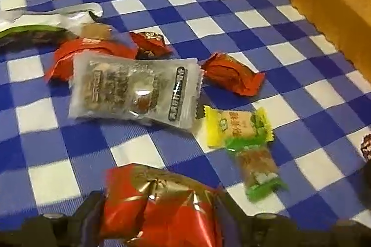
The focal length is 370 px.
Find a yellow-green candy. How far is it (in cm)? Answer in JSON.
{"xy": [237, 125], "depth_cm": 23.9}
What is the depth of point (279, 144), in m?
0.243
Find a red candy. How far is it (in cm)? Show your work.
Pixel: (232, 72)
Edges: (204, 61), (259, 90)
Apparent span = sqrt((259 - 204)^2 + (90 - 61)^2) = 62 px
Physical span ≈ 4.7 cm
Depth = focal length * physical span / apparent span = 370 * 4.7 / 62 = 28.0 cm
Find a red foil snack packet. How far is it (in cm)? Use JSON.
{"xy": [164, 210], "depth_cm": 13.7}
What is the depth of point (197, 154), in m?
0.234
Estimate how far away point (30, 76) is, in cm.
27.4
